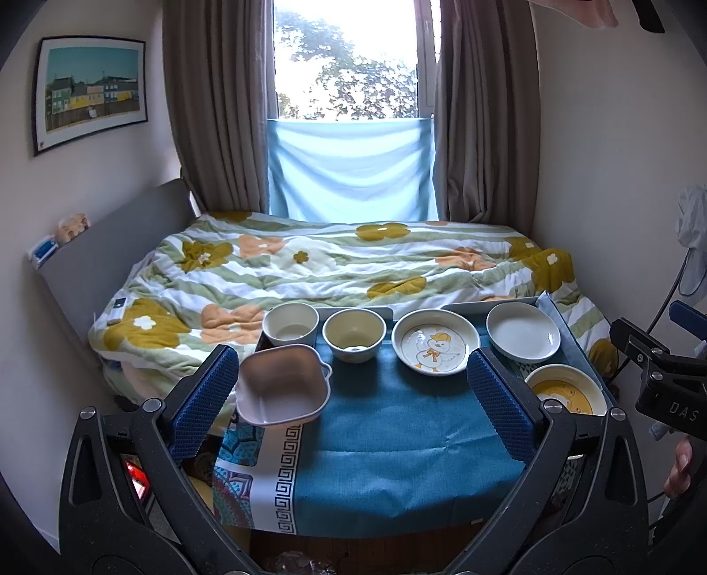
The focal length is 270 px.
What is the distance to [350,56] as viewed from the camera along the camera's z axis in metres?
1.168

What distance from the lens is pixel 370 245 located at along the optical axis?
1323 millimetres

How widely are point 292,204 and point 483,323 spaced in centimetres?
130.1

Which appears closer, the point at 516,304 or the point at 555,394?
the point at 555,394

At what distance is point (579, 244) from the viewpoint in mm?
1003

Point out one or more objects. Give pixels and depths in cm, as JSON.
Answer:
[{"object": "white plate", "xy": [524, 332], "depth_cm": 55.8}, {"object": "pink bowl", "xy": [283, 385], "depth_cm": 46.0}, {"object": "duck plate", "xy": [435, 347], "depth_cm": 54.9}, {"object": "desk", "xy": [389, 442], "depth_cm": 38.0}]

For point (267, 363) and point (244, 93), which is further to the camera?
point (244, 93)

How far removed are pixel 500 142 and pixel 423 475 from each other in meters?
1.560

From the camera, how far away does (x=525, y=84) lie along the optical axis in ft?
3.314

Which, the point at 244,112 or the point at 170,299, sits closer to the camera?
the point at 170,299

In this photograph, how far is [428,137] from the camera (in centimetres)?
139.1

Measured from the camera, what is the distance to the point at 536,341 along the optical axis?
1.717 ft

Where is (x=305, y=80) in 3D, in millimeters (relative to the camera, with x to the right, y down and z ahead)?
(-282, -1123, 1248)

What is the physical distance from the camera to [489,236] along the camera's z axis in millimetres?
1338

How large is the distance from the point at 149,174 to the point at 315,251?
1.007 metres

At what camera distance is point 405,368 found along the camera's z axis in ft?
1.693

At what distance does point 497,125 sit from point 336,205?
1.071 meters

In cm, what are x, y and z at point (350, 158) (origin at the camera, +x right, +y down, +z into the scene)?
(-2.1, -66.5, 144.9)
